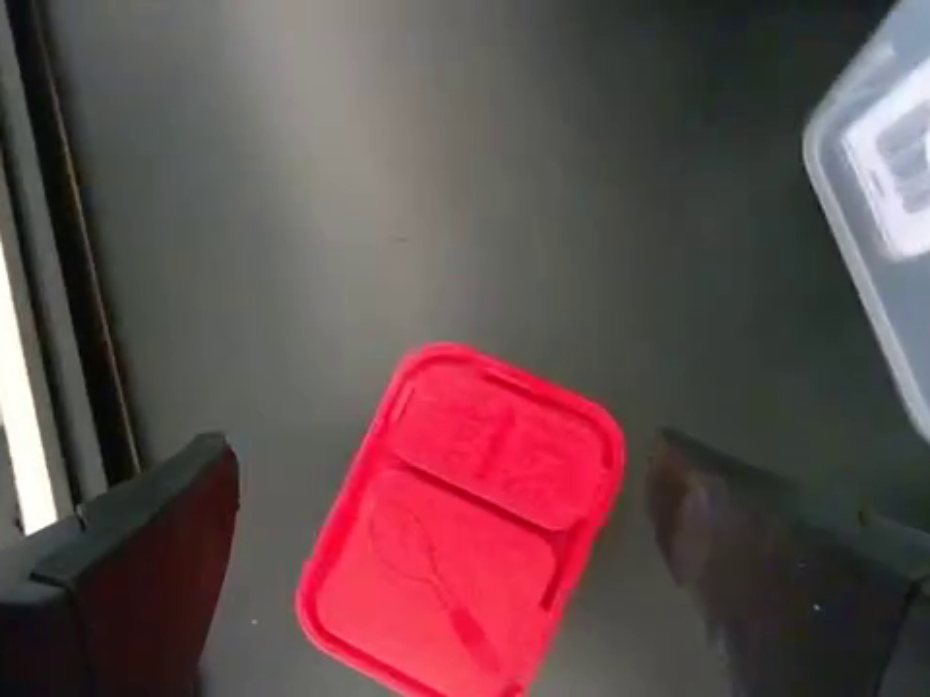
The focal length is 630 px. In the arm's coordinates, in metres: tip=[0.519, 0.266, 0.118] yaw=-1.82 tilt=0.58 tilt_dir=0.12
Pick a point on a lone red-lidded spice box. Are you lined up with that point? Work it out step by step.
Lone red-lidded spice box: pixel (458, 514)
Where the gripper would land: (443, 463)
Offset right in the image ≈ 0.002 m
Offset up in the image ≈ -0.010 m
Image right, in the arm's axes = (cos(yaw), sin(yaw)) = (cos(-1.82), sin(-1.82)) = (-0.247, -0.969)
Image up, in the arm's axes = (-sin(yaw), cos(yaw)) = (0.969, -0.247)
Move = offset right × image right + offset up × image up = 0.002 × (-0.247, -0.969) + (-0.010) × (0.969, -0.247) = (-0.010, 0.001) m
New position = tip + move = (0.519, 0.266) + (-0.010, 0.001) = (0.509, 0.267) m
Distance to move = √((-0.010)² + 0.001²) = 0.010 m
Lined up (within 0.02 m)? 0.010 < 0.02, so yes
